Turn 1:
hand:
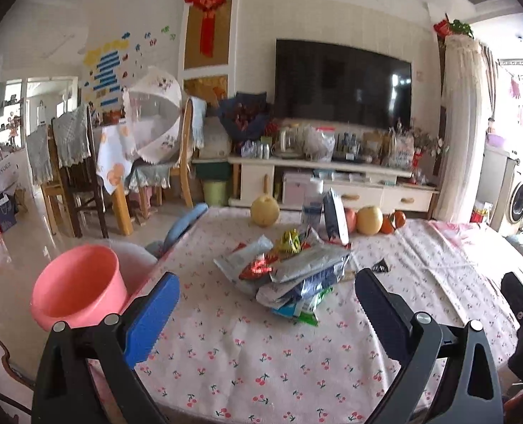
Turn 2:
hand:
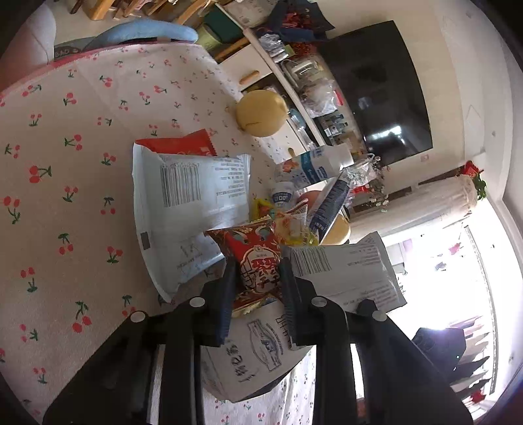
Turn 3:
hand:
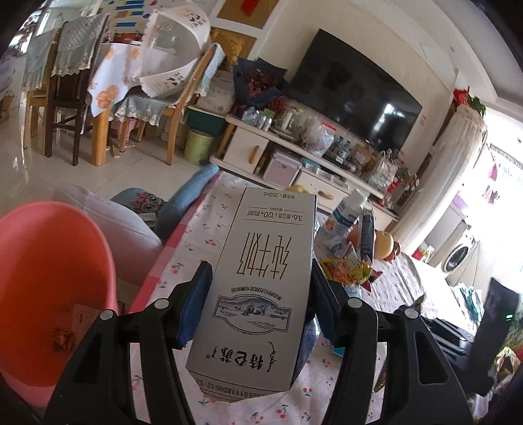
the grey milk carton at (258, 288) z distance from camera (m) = 0.1
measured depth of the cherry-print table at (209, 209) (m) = 0.4
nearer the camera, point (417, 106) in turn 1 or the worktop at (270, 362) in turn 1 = worktop at (270, 362) in turn 1
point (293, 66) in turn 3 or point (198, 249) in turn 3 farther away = point (293, 66) in turn 3
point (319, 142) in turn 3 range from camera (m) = 1.3
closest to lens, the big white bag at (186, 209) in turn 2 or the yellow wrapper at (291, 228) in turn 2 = big white bag
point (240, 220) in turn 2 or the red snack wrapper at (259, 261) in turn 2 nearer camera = red snack wrapper at (259, 261) in turn 2
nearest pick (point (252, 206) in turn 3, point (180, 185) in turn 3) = point (252, 206) in turn 3
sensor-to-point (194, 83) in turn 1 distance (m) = 1.6
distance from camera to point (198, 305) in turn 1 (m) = 0.3
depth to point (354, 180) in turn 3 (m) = 1.5
